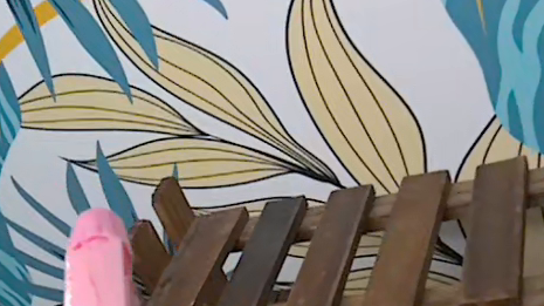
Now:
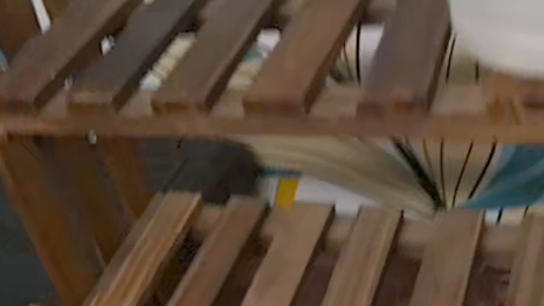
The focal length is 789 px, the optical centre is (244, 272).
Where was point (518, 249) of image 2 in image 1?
out of view
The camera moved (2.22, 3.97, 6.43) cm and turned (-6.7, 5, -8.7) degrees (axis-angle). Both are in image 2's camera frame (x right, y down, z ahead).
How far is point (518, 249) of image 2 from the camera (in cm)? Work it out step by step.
In image 1: out of view, so can't triangulate
Depth by eye ~ 37.7 cm
